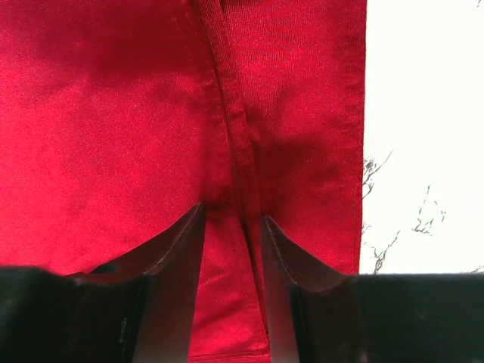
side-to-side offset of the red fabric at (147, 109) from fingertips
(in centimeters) left by 3.7 cm
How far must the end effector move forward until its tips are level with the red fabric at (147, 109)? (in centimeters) 3.0 cm
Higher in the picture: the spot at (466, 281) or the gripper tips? the gripper tips
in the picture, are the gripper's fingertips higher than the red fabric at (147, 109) no
